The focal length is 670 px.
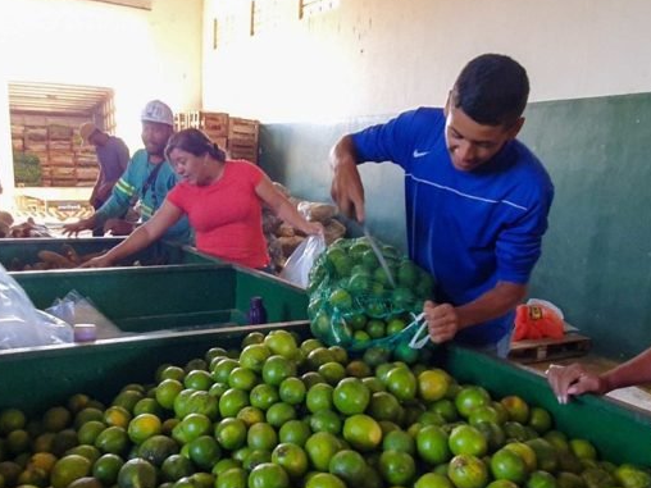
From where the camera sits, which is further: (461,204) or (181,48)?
(181,48)

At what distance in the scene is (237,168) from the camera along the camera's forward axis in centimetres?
394

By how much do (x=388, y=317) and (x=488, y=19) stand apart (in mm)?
5096

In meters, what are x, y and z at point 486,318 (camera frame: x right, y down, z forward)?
(0.53, 0.25, 2.24)

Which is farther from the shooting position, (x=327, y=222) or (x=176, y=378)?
(x=327, y=222)

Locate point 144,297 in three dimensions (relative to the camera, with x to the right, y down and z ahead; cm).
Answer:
(-93, 28, 340)

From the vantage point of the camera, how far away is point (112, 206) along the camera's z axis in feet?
16.0

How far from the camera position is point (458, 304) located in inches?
102

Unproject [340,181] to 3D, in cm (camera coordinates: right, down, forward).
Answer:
(5, -24, 271)

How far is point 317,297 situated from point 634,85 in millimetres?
3866

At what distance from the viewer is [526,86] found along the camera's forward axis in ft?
6.81

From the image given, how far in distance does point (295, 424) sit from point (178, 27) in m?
13.3

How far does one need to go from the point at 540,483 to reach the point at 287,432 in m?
0.59

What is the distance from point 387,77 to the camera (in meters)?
8.08

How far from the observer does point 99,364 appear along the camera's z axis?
2019 mm

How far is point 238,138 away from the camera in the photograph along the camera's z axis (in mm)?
11029

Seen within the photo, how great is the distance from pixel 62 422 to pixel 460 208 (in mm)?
1512

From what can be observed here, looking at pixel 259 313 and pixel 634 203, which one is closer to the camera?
pixel 259 313

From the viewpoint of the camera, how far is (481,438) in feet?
5.11

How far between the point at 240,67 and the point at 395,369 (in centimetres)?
1106

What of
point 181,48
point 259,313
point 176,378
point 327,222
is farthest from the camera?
point 181,48

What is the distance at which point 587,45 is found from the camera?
17.9 ft

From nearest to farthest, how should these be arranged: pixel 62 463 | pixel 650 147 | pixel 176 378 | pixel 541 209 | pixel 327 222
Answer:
pixel 62 463 < pixel 176 378 < pixel 541 209 < pixel 650 147 < pixel 327 222
